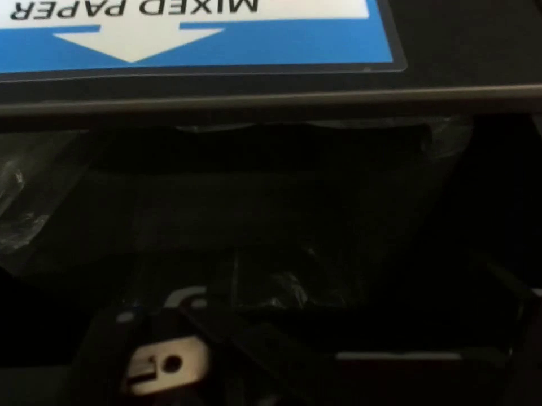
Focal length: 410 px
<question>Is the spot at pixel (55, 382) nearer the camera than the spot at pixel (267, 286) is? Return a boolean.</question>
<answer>true</answer>
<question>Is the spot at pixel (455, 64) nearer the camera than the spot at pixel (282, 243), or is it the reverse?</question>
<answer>the spot at pixel (455, 64)</answer>
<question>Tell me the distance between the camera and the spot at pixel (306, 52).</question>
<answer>227 mm</answer>
